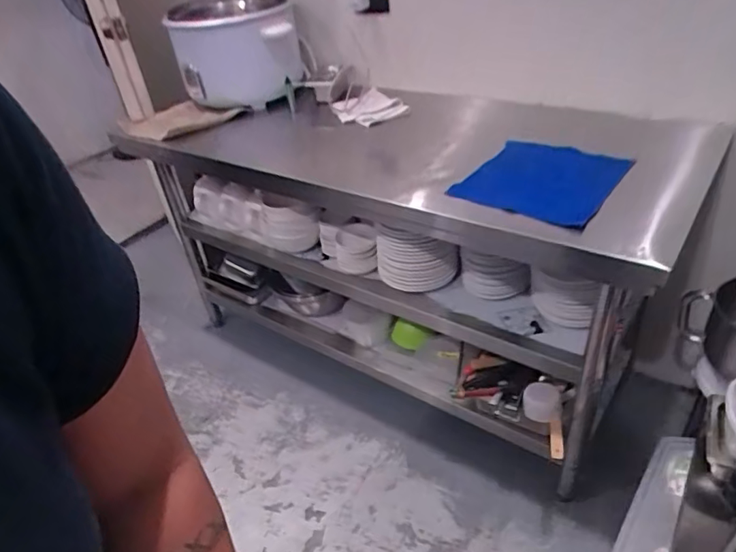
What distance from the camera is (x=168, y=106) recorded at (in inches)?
65.43

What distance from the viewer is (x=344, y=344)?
1.64 meters

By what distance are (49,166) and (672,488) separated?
1125 mm

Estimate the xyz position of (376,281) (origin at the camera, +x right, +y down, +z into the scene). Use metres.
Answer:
(0.023, 0.014, 1.343)

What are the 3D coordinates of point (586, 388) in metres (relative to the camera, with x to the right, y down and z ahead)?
(0.451, 0.232, 1.069)

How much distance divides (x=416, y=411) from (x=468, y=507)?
1.019ft

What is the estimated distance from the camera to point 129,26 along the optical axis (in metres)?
1.61

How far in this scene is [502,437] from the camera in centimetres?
132.0

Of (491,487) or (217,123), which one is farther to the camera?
(217,123)

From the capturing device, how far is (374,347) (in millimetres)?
1544

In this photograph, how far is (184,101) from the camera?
1658mm

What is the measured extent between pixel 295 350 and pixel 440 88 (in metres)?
0.98

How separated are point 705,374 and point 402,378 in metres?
0.73

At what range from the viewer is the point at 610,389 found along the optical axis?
4.352 ft

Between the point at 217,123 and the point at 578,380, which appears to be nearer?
the point at 578,380

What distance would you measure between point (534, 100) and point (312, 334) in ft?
3.14

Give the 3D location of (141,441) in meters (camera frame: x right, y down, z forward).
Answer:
(-0.134, 0.098, 0.304)

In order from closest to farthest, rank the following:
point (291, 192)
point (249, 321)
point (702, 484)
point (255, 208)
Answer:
point (702, 484), point (291, 192), point (255, 208), point (249, 321)

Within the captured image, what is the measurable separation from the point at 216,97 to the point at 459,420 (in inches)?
47.16

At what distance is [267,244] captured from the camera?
1.59 metres

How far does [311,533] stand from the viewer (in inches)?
51.47

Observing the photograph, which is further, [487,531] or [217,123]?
[217,123]

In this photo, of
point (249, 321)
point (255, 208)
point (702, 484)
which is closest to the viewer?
point (702, 484)
